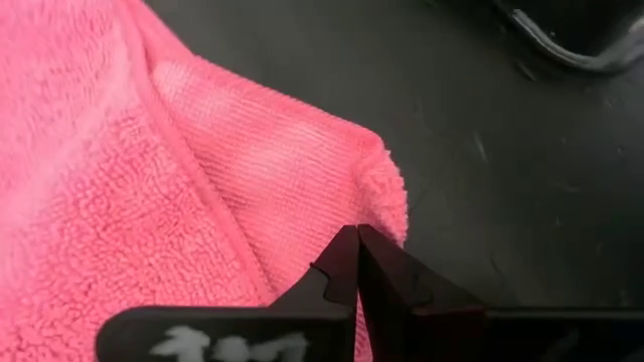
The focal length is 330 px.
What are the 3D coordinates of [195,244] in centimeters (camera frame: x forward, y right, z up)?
(11.2, -4.4, -2.1)

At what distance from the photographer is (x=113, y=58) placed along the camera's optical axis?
0.12 meters

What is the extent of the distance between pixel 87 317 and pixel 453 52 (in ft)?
0.54

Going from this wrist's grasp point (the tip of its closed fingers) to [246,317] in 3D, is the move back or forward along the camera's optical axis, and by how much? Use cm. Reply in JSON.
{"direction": "back", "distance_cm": 7.5}

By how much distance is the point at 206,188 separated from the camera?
115mm

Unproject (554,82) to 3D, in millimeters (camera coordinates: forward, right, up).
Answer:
(126, 91, 39)

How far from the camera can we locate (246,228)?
115mm

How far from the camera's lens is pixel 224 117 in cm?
12.0

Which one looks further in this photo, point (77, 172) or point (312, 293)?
point (77, 172)

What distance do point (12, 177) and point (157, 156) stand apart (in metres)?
0.06

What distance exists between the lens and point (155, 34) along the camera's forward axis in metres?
0.13

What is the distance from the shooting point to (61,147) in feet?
0.39

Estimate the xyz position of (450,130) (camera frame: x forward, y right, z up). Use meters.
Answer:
(0.123, 0.048, 0.020)

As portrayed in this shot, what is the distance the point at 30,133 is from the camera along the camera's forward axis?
121 millimetres

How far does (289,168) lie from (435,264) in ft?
0.20

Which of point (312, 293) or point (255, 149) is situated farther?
point (255, 149)

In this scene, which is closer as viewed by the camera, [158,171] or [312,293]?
[312,293]

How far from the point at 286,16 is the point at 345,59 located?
0.03m

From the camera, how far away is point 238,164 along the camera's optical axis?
4.66 inches

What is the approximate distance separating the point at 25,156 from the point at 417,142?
0.14 meters

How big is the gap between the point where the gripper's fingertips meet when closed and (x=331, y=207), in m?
0.01

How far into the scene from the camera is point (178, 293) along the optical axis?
0.359 ft

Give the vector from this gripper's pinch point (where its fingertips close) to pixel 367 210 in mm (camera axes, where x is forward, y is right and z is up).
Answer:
(4, 5, 9)

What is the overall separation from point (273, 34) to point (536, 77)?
0.348ft

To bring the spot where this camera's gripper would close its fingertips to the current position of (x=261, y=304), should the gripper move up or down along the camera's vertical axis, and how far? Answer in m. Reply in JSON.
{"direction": "down", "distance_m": 0.021}
